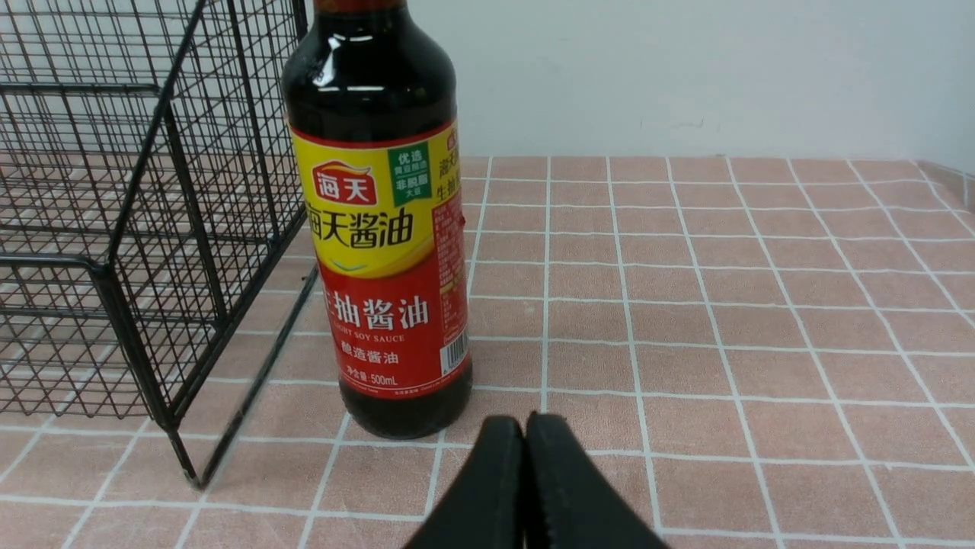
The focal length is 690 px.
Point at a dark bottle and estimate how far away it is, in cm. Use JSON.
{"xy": [367, 81], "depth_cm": 23.5}
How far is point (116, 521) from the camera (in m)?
0.303
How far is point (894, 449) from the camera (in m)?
0.330
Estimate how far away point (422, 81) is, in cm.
24.3
